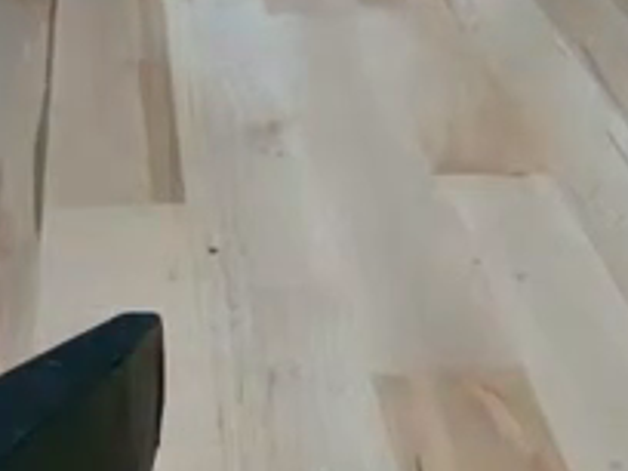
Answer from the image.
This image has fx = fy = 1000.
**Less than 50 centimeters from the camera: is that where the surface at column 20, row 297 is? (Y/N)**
Y

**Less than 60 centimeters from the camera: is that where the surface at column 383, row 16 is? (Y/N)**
Y

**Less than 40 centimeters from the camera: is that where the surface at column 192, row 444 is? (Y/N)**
Y

